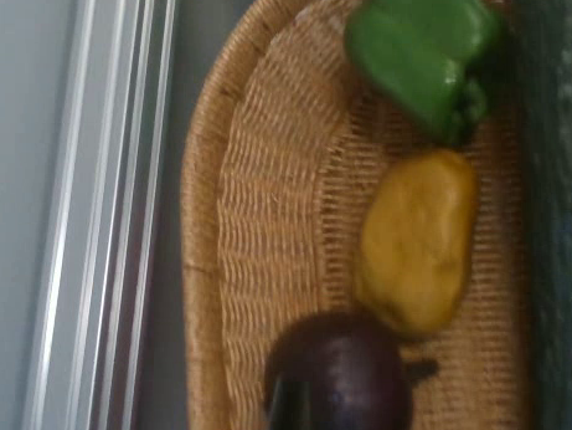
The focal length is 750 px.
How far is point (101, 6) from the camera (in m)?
0.50
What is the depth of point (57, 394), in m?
0.48
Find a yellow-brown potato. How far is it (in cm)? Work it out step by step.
Position in the image: (413, 255)
Edge pixels: (404, 334), (424, 154)
Size in pixels = √((424 - 404)² + (334 - 154)²) = 181 px
True size ≈ 8.7 cm
Depth = focal length · true size / size in pixels = 750 · 8.7 / 181 = 36.0 cm
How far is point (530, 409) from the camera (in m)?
0.37
